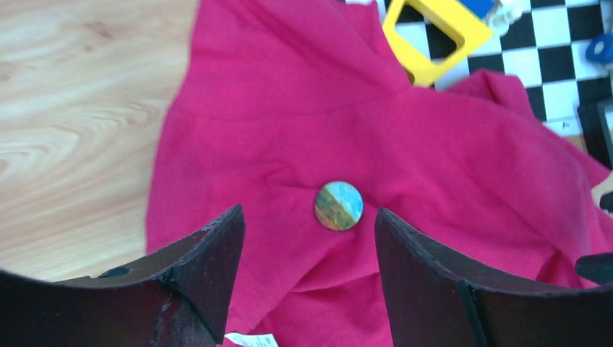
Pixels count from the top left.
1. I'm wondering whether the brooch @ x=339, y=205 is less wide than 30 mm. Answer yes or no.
No.
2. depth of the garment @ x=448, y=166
Approximately 28 cm.
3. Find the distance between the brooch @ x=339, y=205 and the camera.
Approximately 28 cm.
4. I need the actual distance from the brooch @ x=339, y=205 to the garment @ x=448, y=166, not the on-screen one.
Approximately 10 cm.
